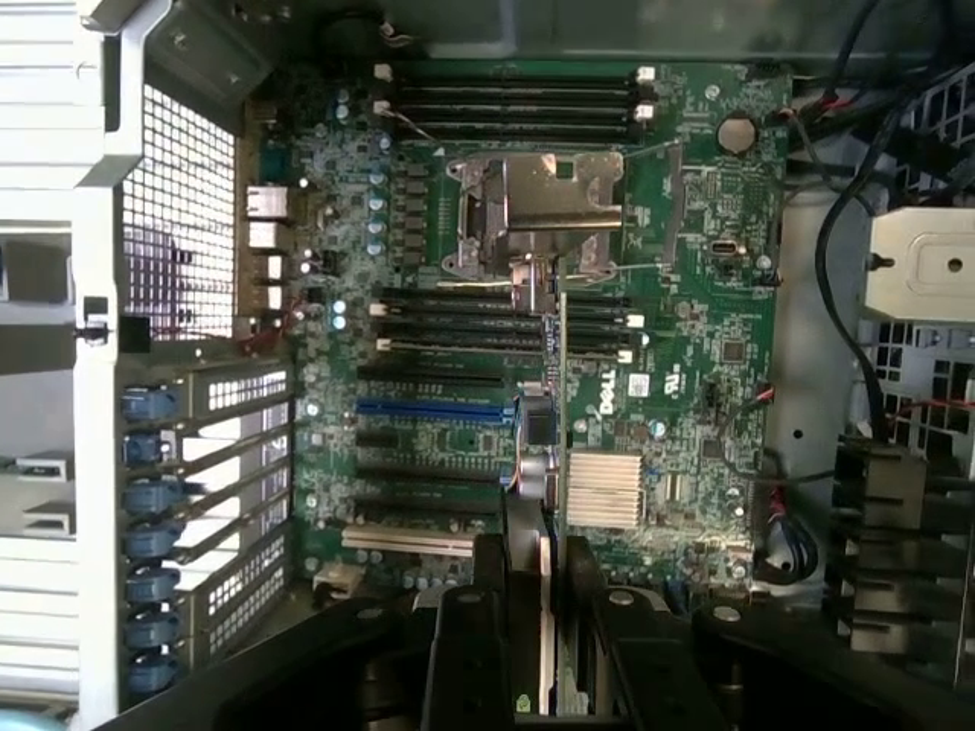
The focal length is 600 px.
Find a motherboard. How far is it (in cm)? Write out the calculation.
Position in the image: (655, 163)
Opposite edges: (294, 323), (772, 328)
Size in the image = √((772 − 294)² + (328 − 323)²) = 478 px
Physical size ≈ 28.3 cm
Distance = focal length × physical size / size in the image = 600 × 28.3 / 478 = 35.5 cm
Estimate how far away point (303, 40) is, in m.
0.329
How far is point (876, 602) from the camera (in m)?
0.275
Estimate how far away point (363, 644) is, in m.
0.093
